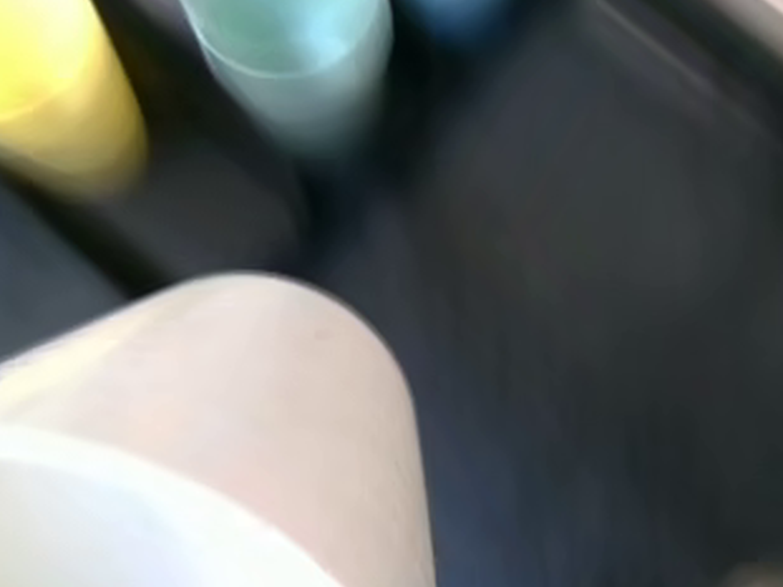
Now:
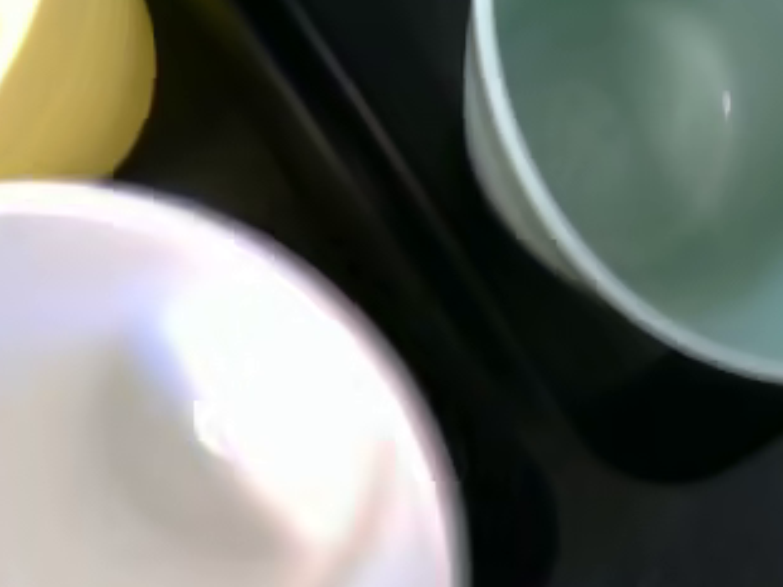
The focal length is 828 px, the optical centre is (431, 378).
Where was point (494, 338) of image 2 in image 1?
[284, 159]
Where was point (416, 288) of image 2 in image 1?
[246, 148]
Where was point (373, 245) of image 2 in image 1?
[224, 136]
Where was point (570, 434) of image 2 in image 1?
[327, 190]
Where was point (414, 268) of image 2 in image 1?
[243, 140]
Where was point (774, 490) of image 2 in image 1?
[429, 191]
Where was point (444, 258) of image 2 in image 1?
[255, 133]
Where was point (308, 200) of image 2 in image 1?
[194, 125]
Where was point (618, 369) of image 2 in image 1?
[341, 158]
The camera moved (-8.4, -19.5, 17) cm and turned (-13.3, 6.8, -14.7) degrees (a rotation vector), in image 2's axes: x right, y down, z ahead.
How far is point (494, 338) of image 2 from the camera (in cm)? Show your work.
Match in image 1: (284, 159)
Lens distortion: small
Corrected for the turn = (284, 159) rotated by (13.3, -6.8, 14.7) degrees = (256, -121)
Parallax in y = -121 - 338 = -459 px
Pixels from centre = -121 - 378 = -499 px
Depth = (focal length · move down - pixels from centre · move ahead) / parallax = (828 · (-19.5) - (-499) · 17) / (-459) = (-16146 - (-8483)) / (-459) = -7663 / (-459) = 16.7 cm
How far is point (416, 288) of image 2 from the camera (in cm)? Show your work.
Match in image 1: (246, 148)
Lens distortion: small
Corrected for the turn = (246, 148) rotated by (13.3, -6.8, 14.7) degrees = (216, -148)
Parallax in y = -148 - 288 = -436 px
Pixels from centre = -148 - 378 = -526 px
Depth = (focal length · move down - pixels from centre · move ahead) / parallax = (828 · (-19.5) - (-526) · 17) / (-436) = (-16146 - (-8942)) / (-436) = -7204 / (-436) = 16.5 cm
